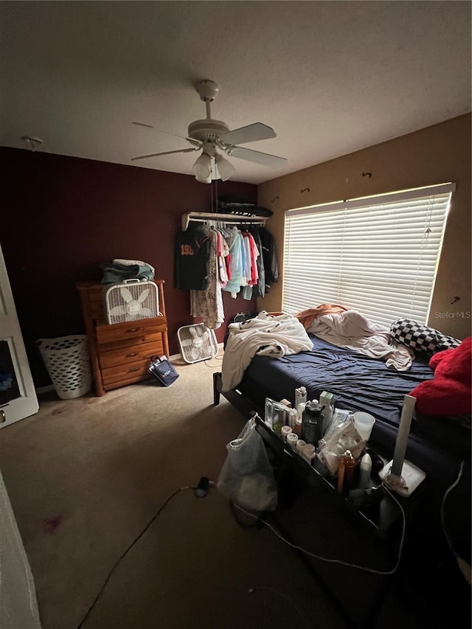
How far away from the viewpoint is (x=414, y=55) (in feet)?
3.77

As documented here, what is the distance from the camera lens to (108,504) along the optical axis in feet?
4.71

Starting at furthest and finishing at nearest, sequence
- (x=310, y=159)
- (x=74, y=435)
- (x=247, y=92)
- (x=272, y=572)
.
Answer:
(x=310, y=159) → (x=74, y=435) → (x=247, y=92) → (x=272, y=572)

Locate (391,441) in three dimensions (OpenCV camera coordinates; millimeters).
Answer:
(736, 598, 1180)

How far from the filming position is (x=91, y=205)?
2510 millimetres

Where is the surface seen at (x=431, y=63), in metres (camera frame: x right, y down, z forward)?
(0.93, -1.20, 1.19)

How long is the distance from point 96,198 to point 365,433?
296cm

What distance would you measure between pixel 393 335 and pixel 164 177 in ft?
9.31

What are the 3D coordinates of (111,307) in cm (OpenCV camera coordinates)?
(-112, -7, 225)

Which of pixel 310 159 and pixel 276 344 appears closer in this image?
pixel 276 344

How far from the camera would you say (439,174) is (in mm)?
1857

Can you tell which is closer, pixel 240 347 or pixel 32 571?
pixel 32 571

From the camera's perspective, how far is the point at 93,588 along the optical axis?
108 cm

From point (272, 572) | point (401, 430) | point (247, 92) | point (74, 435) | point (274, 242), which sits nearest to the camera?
point (401, 430)

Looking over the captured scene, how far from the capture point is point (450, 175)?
1.81 m

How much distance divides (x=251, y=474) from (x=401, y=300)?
1873mm

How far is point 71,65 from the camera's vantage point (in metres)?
1.18

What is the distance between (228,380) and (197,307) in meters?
1.37

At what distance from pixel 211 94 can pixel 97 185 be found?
1.70m

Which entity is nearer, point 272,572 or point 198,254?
point 272,572

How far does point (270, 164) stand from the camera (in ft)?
5.53

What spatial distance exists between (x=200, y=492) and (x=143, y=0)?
224 cm

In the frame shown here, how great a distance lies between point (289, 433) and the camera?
1241 millimetres
